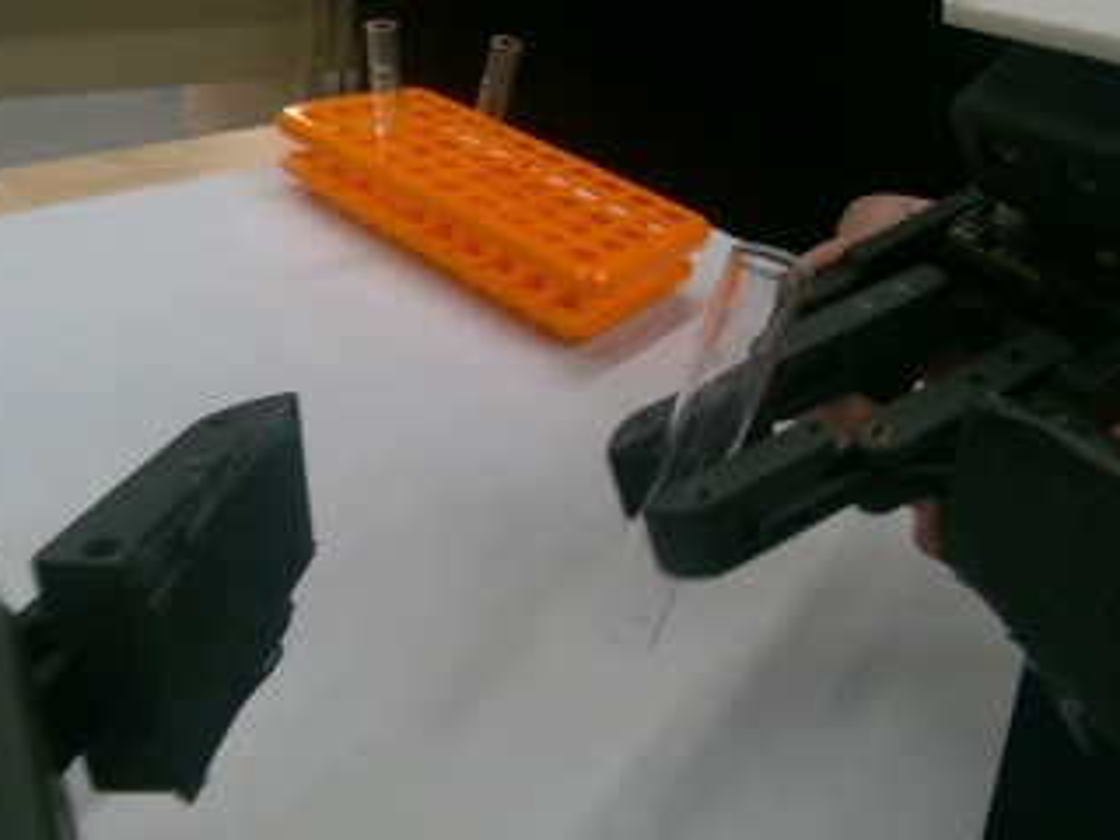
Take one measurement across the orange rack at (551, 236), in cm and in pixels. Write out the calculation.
Real span ≈ 24.9 cm
Edge pixels: (284, 111), (663, 292)
Span in pixels = √((663 - 284)² + (292 - 111)²) = 420 px
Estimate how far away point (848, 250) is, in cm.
18.5
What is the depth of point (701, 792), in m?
0.218
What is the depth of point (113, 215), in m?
0.411
